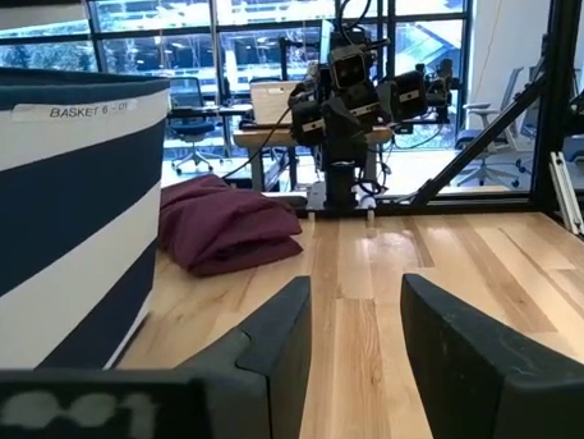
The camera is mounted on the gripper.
- 3D distance between the spot at pixel column 410, row 392 and the spot at pixel column 275, row 15: 369.8 centimeters
- 3D dist the spot at pixel column 300, row 114 to the spot at pixel column 238, row 283: 25.9 centimeters
- the spot at pixel column 482, row 18 depth from viewpoint: 343.2 centimeters
- lens-to-spot at pixel column 490, row 110 distance: 339.2 centimeters
- closest between the spot at pixel column 300, row 114 and the spot at pixel column 410, row 392: the spot at pixel column 410, row 392
